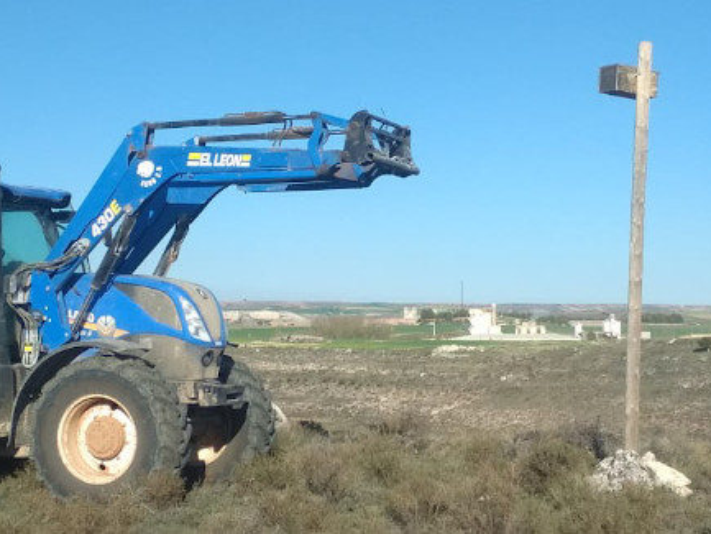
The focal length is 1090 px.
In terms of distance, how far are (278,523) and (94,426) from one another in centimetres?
193

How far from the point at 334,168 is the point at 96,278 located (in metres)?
2.40

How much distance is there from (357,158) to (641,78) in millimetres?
3100

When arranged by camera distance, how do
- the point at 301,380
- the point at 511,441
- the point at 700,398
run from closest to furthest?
the point at 511,441
the point at 700,398
the point at 301,380

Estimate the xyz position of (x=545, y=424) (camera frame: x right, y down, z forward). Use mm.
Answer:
(3366, 2791, 19426)

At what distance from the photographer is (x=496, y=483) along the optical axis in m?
9.09

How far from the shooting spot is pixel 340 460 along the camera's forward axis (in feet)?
34.4

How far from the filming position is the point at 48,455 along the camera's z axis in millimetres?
8924

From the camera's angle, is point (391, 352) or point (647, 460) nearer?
point (647, 460)

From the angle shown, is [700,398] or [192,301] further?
[700,398]

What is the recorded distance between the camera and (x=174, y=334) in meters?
9.56

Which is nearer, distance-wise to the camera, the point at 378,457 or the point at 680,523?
the point at 680,523

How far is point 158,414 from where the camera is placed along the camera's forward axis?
8672 mm

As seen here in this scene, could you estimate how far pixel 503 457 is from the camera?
11.1 metres

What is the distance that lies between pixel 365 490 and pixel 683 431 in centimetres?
1049

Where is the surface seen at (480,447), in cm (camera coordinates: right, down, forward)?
(131, 190, 1150)

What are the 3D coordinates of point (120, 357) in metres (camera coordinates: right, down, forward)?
(-1.98, 0.76, 9.13)

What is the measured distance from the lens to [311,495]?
9.14 meters

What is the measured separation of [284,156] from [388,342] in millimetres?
51984

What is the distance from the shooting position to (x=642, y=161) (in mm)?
10544

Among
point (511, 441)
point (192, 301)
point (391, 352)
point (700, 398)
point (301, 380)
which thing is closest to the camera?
point (192, 301)

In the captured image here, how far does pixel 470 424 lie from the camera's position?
69.4ft

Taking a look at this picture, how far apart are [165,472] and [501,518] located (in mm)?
2644
